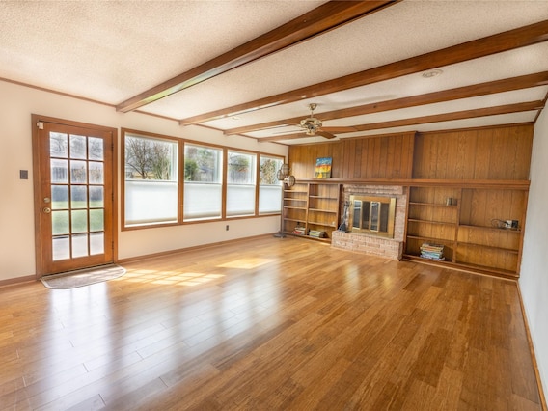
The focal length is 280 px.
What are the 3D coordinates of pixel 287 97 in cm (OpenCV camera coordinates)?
(18, -139, 355)

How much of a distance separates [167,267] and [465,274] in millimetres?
5123

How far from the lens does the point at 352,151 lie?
662 centimetres

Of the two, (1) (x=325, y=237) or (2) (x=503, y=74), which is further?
(1) (x=325, y=237)

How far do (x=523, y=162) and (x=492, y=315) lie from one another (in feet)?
9.76

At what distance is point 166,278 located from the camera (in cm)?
407

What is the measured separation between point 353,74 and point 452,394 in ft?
9.60

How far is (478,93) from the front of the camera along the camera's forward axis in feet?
10.0

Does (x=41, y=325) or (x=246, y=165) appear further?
(x=246, y=165)

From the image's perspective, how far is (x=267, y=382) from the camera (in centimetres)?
202

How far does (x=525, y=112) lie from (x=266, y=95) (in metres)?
3.74

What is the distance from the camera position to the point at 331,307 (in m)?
3.28

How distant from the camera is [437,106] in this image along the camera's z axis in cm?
391

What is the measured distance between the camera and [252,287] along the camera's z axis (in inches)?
150

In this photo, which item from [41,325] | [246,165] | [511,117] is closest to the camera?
[41,325]

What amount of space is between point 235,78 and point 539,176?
3903mm

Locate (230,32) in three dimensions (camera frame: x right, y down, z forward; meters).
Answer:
(-0.35, -1.39, 2.21)

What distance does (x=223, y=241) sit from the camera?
6372mm

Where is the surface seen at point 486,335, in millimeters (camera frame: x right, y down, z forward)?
(2148, 1309, 2765)

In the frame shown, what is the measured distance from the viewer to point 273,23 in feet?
6.83

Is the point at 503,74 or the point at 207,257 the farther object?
the point at 207,257

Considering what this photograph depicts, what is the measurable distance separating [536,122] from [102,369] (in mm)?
6294

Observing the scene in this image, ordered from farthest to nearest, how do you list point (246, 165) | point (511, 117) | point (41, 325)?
1. point (246, 165)
2. point (511, 117)
3. point (41, 325)
